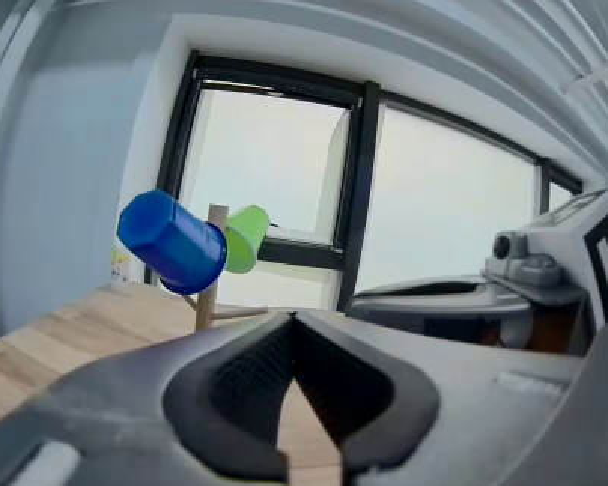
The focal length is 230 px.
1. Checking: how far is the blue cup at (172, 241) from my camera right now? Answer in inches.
It's roughly 5.7 inches from the lens.
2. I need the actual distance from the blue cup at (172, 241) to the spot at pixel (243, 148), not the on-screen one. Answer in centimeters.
98.4 centimeters or so.
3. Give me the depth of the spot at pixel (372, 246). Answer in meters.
1.148 meters from the camera.
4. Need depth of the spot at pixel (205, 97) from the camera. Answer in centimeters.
The camera is 90.3 centimeters from the spot at pixel (205, 97).
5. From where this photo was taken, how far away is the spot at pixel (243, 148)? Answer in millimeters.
About 995 millimeters.
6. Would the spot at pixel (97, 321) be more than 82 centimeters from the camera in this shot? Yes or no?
no
